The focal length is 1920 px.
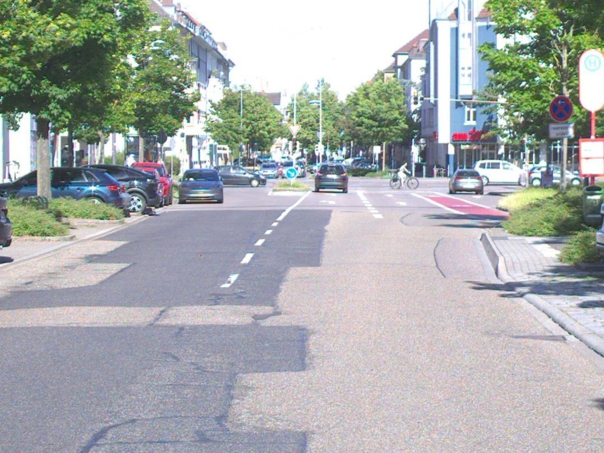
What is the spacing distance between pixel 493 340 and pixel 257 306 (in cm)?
364

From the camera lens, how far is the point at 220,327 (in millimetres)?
17139

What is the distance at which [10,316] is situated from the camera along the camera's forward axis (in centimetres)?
1854

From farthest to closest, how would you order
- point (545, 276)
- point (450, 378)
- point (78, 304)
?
point (545, 276) → point (78, 304) → point (450, 378)

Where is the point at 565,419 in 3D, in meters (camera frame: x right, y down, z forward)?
(1.57, 1.14, 11.47)

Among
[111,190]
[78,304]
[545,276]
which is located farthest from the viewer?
[111,190]

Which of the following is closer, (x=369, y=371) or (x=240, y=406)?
(x=240, y=406)

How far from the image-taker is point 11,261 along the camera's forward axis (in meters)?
28.5

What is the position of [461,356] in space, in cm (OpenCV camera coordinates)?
(123, 100, 1485)

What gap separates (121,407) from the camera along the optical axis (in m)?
11.6

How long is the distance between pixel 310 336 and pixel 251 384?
11.2ft

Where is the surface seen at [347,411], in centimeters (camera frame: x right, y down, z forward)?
(28, 111, 1155)

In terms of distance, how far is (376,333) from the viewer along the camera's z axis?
659 inches

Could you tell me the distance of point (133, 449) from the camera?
10062 millimetres

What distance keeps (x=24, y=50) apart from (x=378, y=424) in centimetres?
2924

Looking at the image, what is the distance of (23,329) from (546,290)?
7.50 m

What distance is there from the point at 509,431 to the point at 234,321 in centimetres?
710

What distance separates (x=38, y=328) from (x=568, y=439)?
7.48 m

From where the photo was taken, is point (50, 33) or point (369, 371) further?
point (50, 33)

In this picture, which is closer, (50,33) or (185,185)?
(50,33)

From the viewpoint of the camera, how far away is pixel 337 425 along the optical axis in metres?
11.0

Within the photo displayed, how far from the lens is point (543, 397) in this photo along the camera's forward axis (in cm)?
1244

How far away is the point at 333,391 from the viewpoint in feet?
41.2
